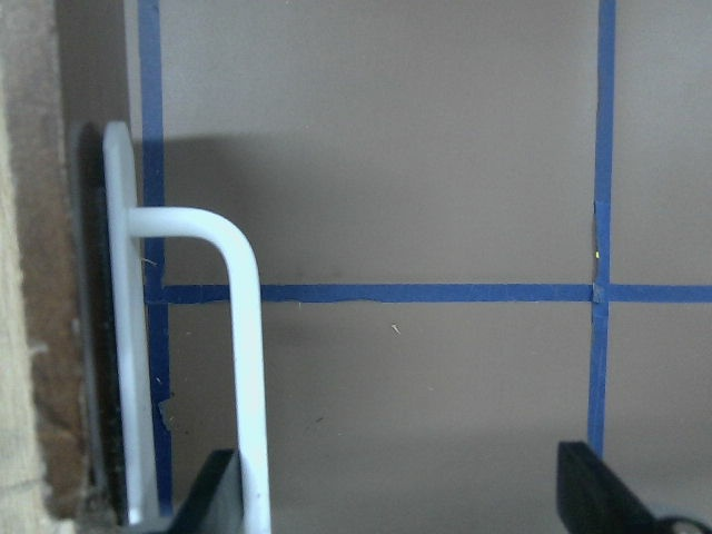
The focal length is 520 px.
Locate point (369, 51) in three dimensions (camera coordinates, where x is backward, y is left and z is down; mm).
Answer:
(-266, -6, -112)

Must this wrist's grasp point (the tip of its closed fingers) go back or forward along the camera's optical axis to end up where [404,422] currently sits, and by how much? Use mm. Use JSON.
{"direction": "forward", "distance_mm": 121}

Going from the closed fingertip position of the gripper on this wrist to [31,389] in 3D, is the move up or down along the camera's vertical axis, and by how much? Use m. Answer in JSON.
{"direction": "up", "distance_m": 0.034}

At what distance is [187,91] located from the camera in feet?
0.845

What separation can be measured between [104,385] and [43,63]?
0.068 metres

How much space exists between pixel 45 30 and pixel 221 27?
0.174m

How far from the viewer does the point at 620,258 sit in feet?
0.943

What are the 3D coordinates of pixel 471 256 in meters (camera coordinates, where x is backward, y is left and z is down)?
(-0.279, -0.061, -0.007)

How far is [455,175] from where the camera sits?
0.275m

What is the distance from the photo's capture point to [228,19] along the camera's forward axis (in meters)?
0.257

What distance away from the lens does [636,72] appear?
0.922ft

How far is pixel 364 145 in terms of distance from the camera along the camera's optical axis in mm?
269

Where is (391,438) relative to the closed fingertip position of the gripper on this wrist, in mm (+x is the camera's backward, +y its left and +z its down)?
(-120, -6, 34)

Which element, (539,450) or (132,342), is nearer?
(132,342)

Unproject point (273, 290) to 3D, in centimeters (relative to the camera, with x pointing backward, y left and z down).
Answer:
(-26.8, 4.4, 1.1)

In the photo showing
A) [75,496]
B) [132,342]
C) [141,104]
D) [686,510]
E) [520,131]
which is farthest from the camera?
[686,510]

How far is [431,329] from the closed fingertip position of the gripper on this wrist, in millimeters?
124

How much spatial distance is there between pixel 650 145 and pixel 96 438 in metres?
0.298

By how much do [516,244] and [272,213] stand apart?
13.2 centimetres

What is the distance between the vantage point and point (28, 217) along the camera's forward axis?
3.96 inches

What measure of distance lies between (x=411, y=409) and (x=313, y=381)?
0.183 feet

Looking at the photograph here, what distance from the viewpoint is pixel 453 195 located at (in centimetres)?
27.5

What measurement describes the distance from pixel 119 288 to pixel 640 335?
27.6 cm

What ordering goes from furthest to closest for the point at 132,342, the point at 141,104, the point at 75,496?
the point at 141,104 → the point at 132,342 → the point at 75,496

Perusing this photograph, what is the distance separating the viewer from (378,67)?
10.50 inches

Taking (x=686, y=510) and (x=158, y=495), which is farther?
(x=686, y=510)

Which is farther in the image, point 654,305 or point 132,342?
point 654,305
